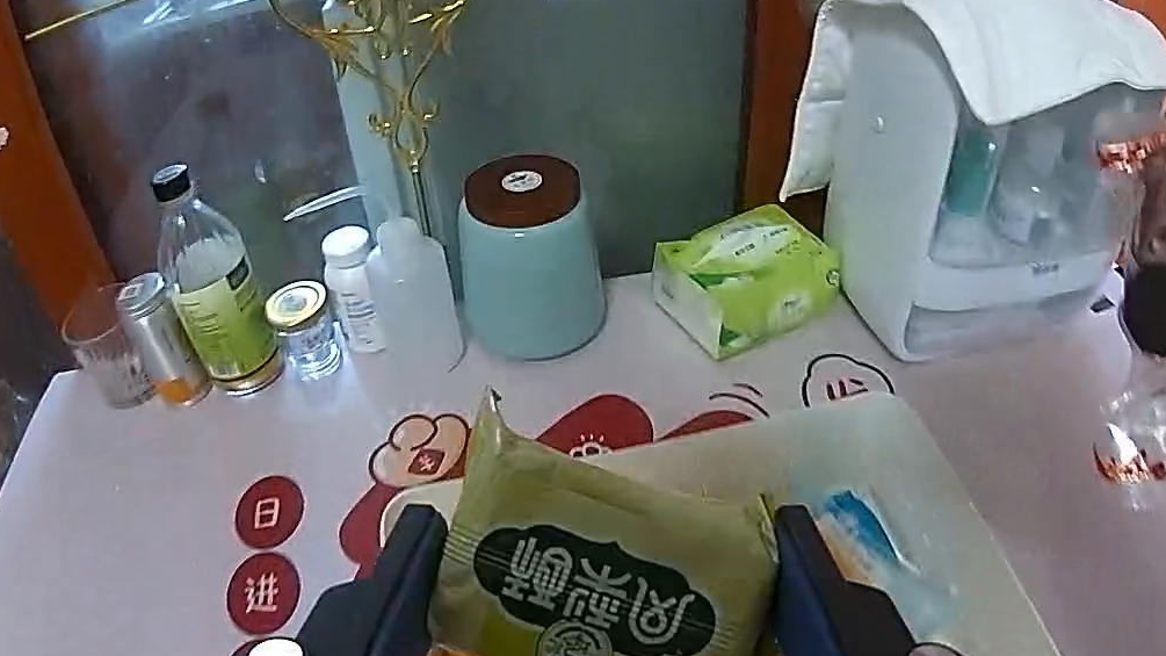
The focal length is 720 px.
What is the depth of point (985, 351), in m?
0.559
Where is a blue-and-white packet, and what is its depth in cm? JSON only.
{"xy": [878, 554], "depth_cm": 38.2}
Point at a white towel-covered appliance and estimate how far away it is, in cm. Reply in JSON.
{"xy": [983, 171], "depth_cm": 45.4}
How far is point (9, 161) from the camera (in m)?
0.439
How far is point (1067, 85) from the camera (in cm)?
37.4
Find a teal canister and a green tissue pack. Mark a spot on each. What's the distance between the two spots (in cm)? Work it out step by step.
Teal canister: at (530, 264), depth ≈ 51.2 cm
Green tissue pack: at (745, 281), depth ≈ 54.0 cm
Gap across the image ≈ 16.2 cm
Depth gap = 54.0 - 51.2 = 2.8 cm
Straight-line distance = √(gap across the image² + depth gap²) = √(16.2² + 2.8²) = 16.4 cm
